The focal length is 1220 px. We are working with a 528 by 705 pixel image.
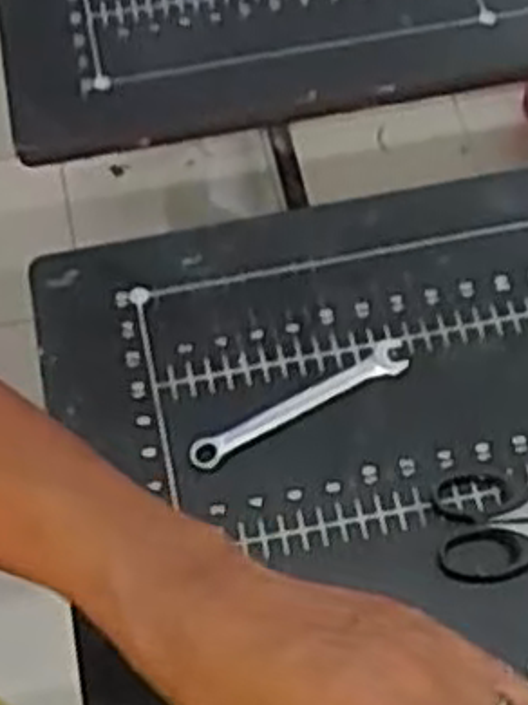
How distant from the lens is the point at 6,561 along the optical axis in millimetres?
442

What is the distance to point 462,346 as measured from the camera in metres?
0.667

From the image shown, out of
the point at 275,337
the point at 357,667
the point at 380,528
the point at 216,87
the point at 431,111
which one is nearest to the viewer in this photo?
the point at 357,667

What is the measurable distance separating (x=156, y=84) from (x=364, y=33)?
141 mm

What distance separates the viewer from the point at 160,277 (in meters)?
0.705

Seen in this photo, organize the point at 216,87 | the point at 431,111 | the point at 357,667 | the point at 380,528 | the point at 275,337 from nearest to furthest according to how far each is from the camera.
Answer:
1. the point at 357,667
2. the point at 380,528
3. the point at 275,337
4. the point at 216,87
5. the point at 431,111

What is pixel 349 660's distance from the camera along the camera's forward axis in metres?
0.373

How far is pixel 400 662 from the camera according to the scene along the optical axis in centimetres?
37.5

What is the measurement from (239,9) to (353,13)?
0.249 feet

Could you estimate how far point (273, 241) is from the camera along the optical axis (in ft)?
2.318

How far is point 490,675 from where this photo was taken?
39.5 cm

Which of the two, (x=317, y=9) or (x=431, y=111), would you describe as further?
(x=431, y=111)

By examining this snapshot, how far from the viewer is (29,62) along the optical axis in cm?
80.8

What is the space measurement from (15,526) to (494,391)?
0.303 m

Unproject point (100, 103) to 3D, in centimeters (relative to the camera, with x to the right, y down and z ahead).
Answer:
(-10.3, -15.7, 78.2)

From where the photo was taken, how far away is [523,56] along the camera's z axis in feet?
2.580

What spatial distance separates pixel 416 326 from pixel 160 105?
0.227m

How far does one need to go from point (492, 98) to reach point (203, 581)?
176.6cm

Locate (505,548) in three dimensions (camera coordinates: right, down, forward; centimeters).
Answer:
(11.9, 9.7, 59.3)

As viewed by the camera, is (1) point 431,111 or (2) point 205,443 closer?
(2) point 205,443

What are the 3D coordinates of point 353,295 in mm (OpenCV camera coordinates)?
(51, -32, 688)

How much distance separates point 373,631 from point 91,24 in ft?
1.804

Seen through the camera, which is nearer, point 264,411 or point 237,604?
point 237,604
